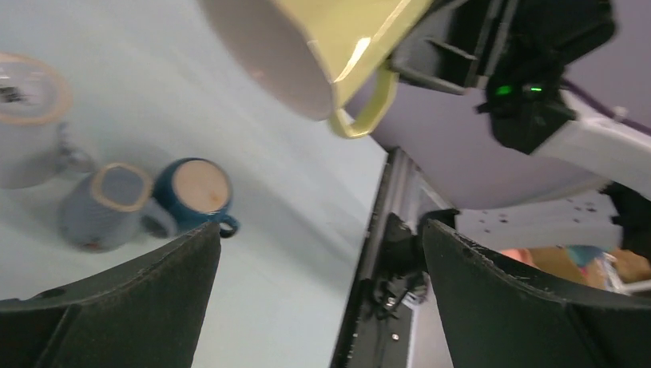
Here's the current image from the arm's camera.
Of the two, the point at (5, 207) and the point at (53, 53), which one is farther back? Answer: the point at (53, 53)
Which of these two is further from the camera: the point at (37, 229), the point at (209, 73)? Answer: the point at (209, 73)
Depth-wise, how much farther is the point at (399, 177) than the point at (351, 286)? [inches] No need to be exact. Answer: 9 inches
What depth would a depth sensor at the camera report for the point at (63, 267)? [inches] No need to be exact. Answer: 12 inches
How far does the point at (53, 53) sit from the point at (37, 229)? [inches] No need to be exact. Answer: 8 inches
